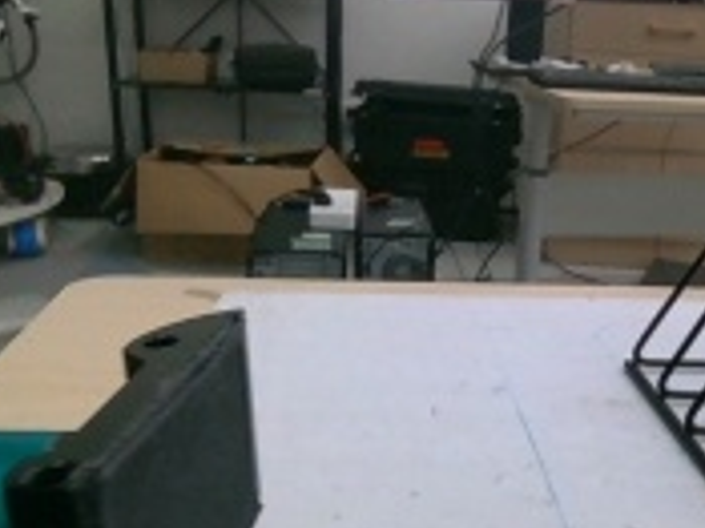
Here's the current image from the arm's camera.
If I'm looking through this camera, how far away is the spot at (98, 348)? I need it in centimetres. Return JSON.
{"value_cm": 43.6}
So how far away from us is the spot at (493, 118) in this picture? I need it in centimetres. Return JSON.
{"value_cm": 269.3}
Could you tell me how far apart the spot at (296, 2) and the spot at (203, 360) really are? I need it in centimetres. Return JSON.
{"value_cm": 321.4}
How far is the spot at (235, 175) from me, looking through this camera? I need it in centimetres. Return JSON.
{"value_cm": 251.3}
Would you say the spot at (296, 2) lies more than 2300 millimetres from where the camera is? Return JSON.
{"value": true}
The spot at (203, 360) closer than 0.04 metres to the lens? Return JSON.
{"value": false}
